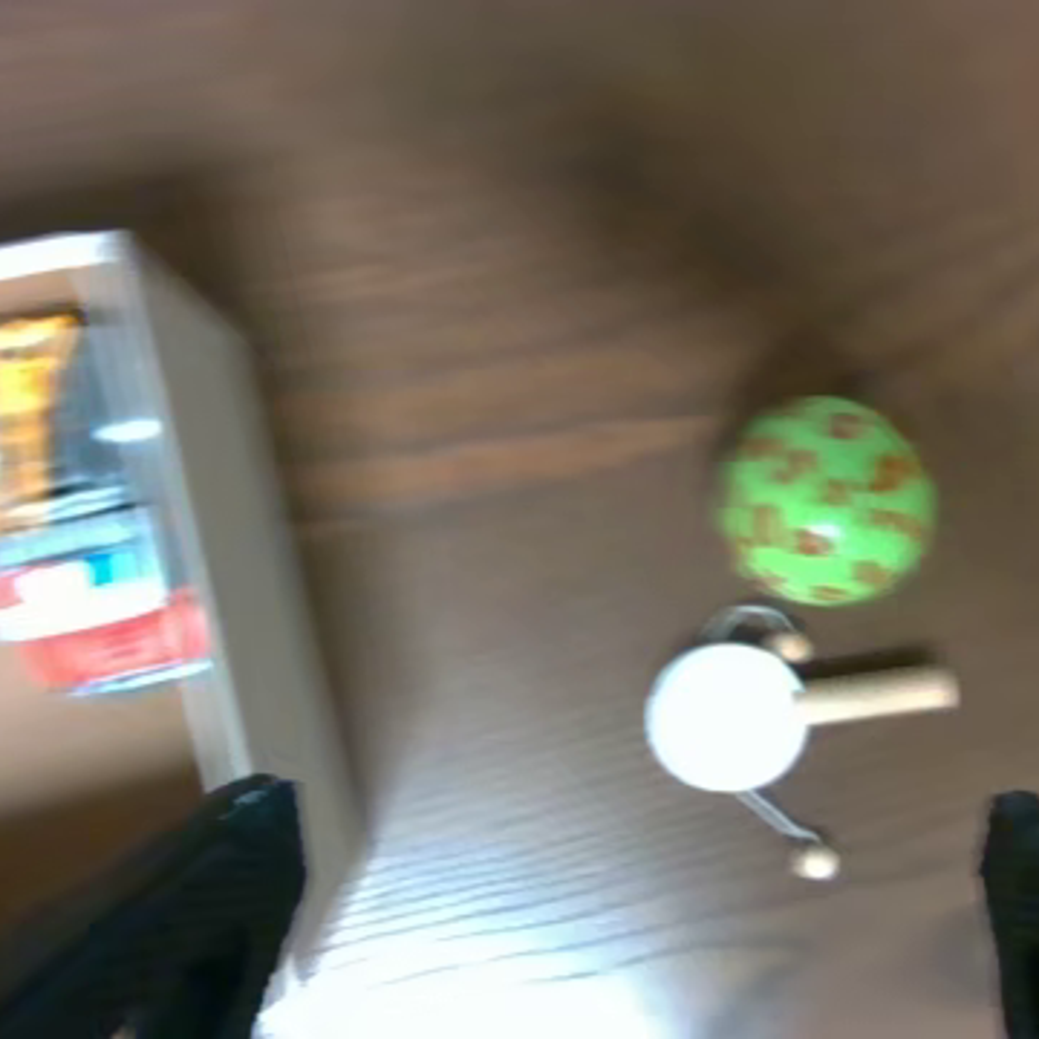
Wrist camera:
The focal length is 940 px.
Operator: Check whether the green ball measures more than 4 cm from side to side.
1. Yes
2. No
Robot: 1
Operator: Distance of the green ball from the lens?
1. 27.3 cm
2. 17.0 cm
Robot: 1
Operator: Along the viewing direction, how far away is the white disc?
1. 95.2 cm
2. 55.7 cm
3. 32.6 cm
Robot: 3
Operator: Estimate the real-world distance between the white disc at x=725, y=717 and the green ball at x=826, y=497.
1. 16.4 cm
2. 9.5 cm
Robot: 2
